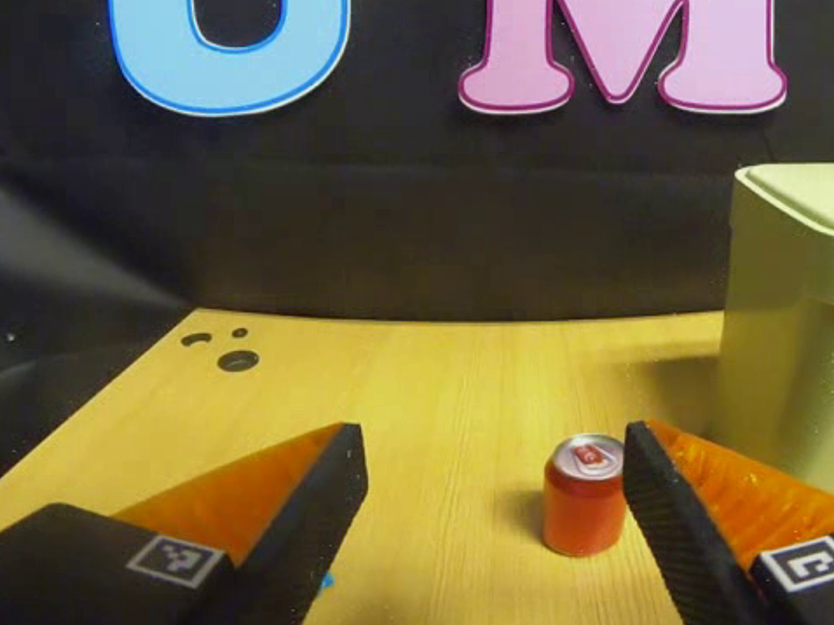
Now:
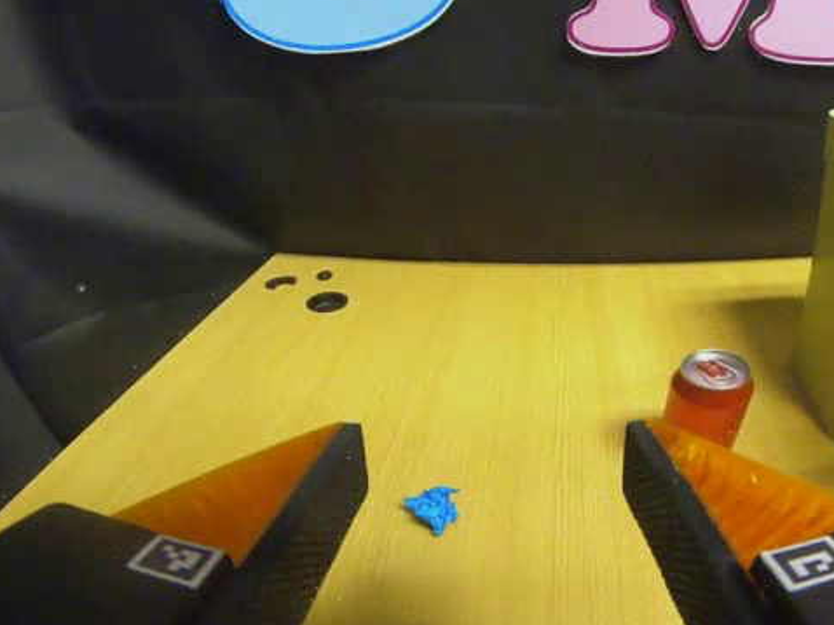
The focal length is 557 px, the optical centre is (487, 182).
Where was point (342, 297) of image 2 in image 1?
[253, 356]
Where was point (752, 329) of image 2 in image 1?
[668, 391]
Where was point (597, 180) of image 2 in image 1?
[501, 239]
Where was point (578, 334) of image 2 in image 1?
[479, 399]
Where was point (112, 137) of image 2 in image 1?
[31, 192]
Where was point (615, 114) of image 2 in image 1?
[514, 171]
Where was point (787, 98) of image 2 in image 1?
[703, 150]
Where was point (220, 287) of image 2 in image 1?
[139, 341]
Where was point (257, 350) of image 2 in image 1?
[167, 407]
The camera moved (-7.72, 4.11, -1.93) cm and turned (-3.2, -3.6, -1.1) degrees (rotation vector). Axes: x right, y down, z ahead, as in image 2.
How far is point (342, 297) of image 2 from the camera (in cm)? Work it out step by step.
Same point in image 1: (253, 356)
Lens distortion: too large to triangulate
Depth ≈ 66.5 cm
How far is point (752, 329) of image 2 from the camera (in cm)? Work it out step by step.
Same point in image 1: (668, 391)
Lens distortion: too large to triangulate
Depth ≈ 56.9 cm
